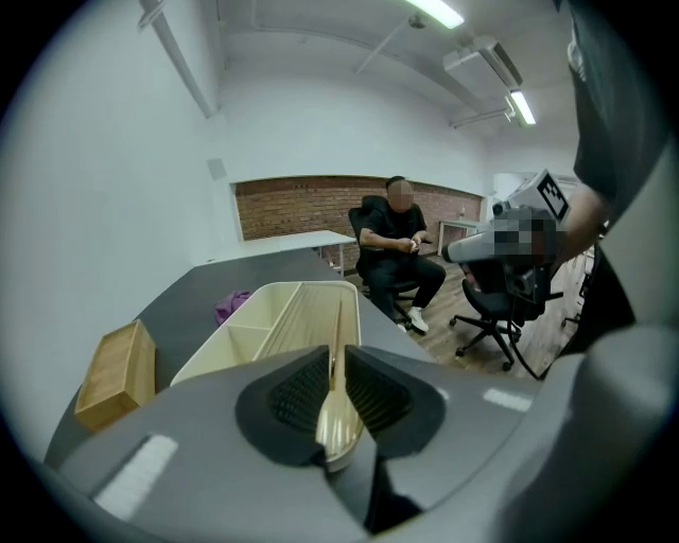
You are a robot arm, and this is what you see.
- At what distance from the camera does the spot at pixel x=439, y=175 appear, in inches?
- 88.7 inches.
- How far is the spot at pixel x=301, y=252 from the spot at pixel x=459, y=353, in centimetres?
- 129.8 centimetres.
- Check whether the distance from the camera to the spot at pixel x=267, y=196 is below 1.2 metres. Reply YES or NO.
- NO.
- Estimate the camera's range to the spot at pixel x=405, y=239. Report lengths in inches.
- 42.1 inches.
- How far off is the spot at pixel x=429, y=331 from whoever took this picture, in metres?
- 1.200 metres.
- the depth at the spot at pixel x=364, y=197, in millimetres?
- 1320 millimetres.
